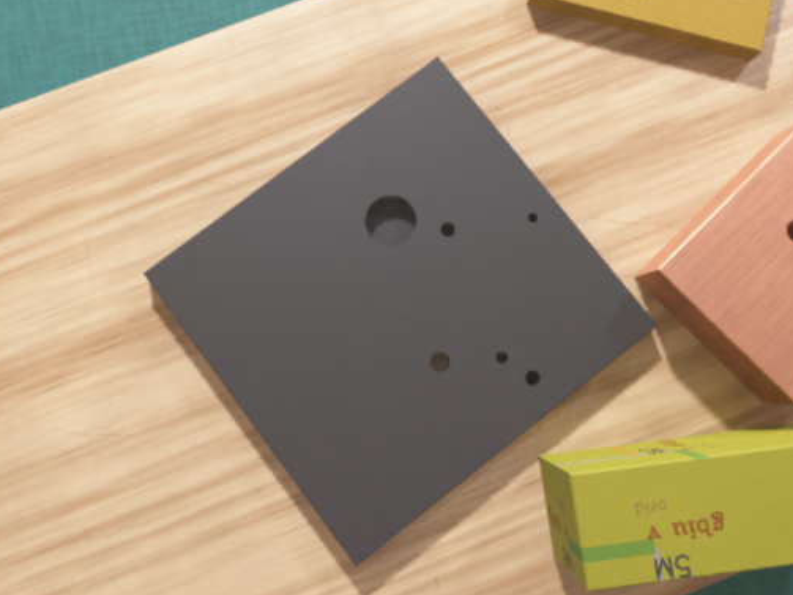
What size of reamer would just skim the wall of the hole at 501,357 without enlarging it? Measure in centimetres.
Around 0.5 centimeters
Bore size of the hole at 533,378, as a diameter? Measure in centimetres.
Around 0.6 centimeters
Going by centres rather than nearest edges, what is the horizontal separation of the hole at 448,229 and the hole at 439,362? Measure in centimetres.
Around 5.7 centimeters
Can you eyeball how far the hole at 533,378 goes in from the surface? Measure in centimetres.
Around 0.5 centimeters
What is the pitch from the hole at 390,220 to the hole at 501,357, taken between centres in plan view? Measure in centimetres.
Around 7.5 centimeters
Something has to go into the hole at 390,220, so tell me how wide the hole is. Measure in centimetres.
Around 2.2 centimeters
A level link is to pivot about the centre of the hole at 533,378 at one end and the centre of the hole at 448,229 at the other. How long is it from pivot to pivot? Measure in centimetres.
Around 7.2 centimeters
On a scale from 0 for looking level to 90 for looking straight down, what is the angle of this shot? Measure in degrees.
Around 84 degrees
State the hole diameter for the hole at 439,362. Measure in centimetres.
Around 0.8 centimeters
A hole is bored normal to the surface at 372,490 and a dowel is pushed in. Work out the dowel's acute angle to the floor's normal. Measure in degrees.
Around 0 degrees
